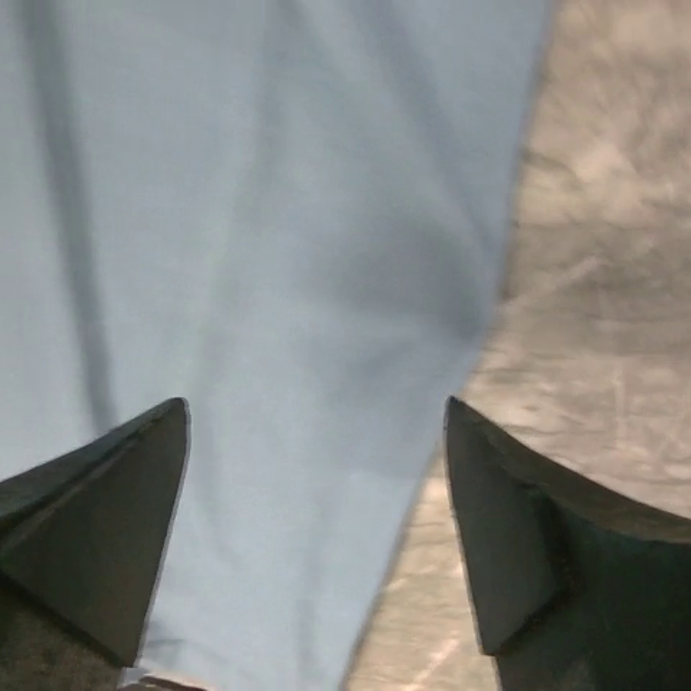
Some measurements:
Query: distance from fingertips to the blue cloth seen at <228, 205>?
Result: approx 79mm
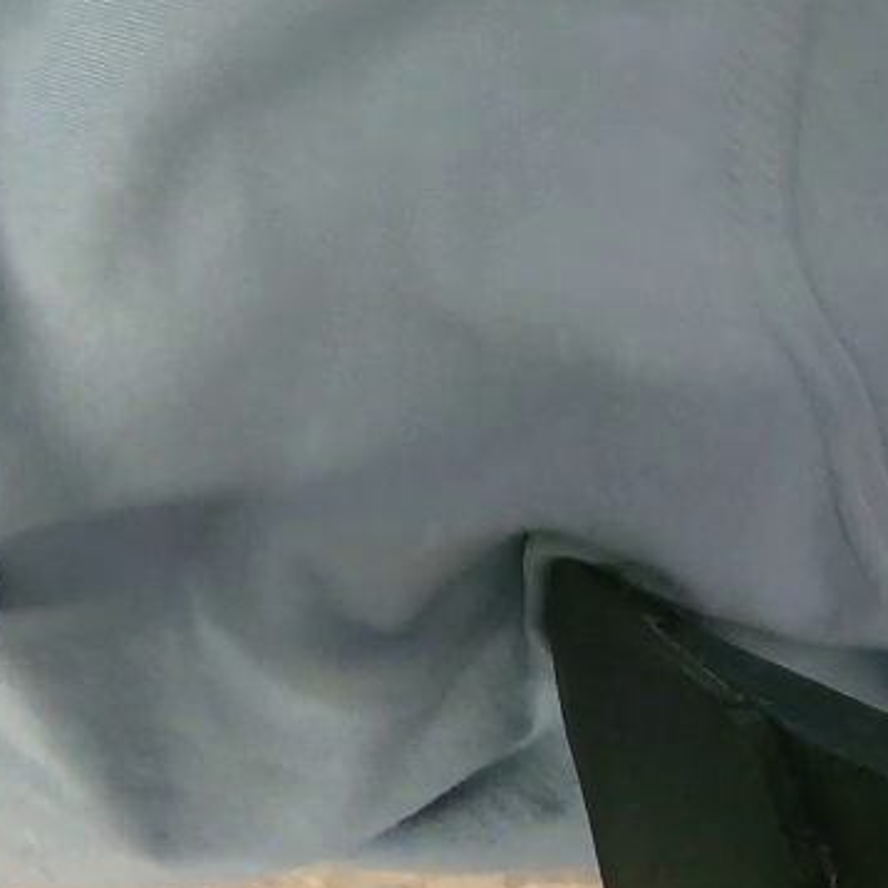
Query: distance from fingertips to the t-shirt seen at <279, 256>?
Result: approx 49mm
